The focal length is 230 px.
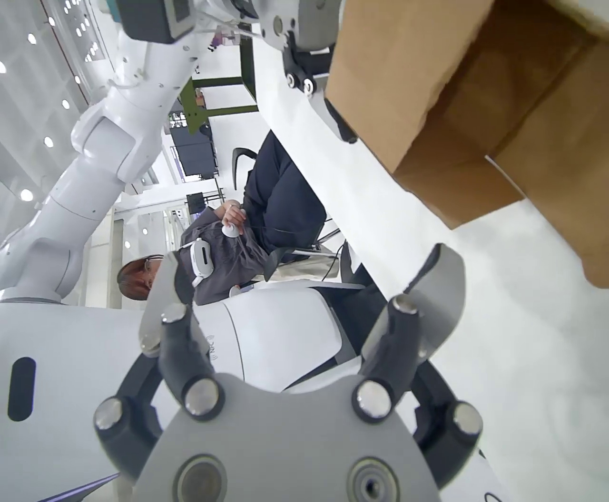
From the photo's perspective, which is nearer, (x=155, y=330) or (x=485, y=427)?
(x=155, y=330)

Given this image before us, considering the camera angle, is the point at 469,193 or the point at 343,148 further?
the point at 343,148

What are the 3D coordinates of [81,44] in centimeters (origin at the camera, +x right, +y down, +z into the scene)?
(-495.8, -438.1, 458.6)

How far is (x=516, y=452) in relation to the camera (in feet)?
0.532

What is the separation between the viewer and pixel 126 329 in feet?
1.042

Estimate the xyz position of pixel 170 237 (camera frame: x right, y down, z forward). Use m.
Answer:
(-3.003, 0.018, 5.261)

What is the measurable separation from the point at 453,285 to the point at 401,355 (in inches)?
1.35

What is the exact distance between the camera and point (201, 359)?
2.58 inches

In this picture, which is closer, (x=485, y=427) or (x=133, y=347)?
(x=485, y=427)

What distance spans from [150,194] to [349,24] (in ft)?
21.583

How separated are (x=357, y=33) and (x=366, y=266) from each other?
10.64 inches

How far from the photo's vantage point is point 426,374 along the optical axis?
7.7 cm

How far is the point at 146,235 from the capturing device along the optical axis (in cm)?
518.9

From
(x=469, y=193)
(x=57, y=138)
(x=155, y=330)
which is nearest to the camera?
(x=155, y=330)

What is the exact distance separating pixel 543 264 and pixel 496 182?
0.194ft

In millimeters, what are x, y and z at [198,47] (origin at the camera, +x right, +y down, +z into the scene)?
(-112, -212, 243)

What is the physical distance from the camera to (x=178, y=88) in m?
0.286

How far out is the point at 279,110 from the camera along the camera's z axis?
44.5 centimetres

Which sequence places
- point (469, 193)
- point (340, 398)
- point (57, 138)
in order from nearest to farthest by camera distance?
point (340, 398) < point (469, 193) < point (57, 138)

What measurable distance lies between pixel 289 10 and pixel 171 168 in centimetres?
650.5

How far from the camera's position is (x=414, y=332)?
7.0 centimetres

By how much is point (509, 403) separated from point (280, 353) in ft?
0.971

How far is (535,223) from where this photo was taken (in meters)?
0.124
